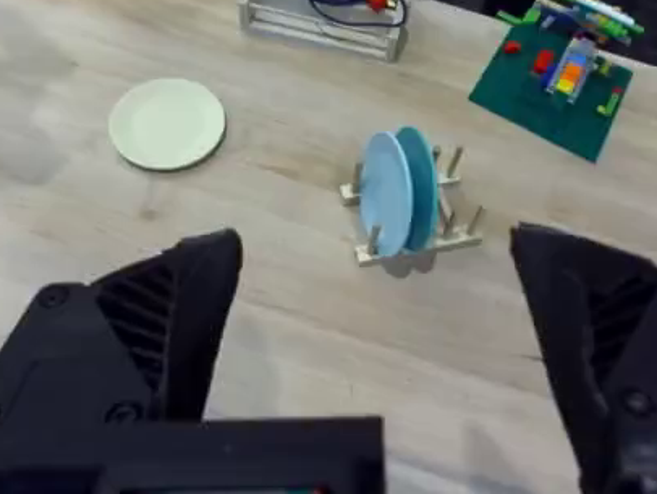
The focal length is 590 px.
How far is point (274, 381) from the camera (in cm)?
50.5
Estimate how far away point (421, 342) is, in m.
0.538
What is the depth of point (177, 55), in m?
0.666
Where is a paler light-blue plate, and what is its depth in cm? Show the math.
Pixel: (385, 188)
Edge pixels: (385, 133), (385, 256)
Apparent size = 256 - 133 = 123 px
Real size ~ 11.0 cm
Depth = focal length * real size / apparent size = 590 * 11.0 / 123 = 52.8 cm
